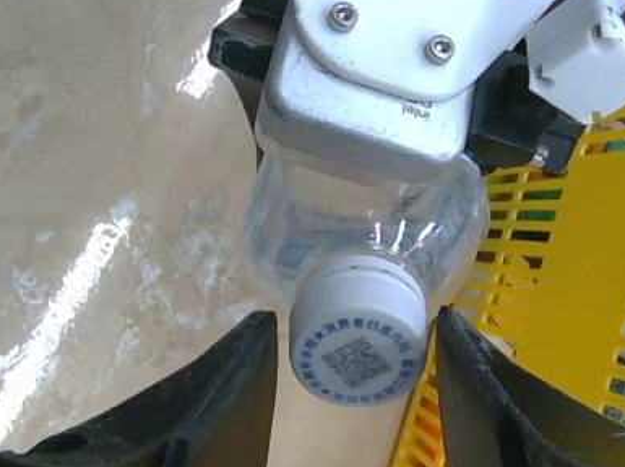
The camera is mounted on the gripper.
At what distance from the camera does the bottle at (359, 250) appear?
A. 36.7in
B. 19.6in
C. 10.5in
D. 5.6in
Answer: D
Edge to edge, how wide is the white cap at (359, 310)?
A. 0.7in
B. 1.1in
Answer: B
